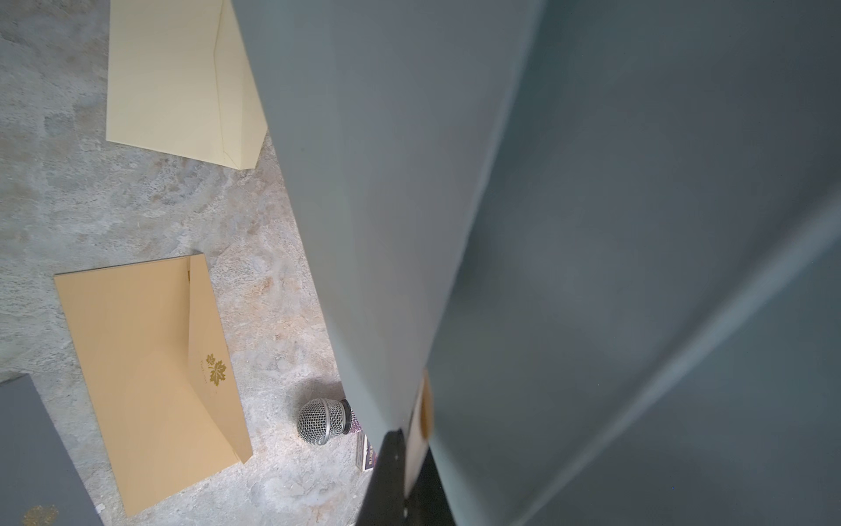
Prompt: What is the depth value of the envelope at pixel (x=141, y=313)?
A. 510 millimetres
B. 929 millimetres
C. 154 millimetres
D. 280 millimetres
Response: D. 280 millimetres

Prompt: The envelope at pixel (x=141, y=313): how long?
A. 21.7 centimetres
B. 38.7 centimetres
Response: A. 21.7 centimetres

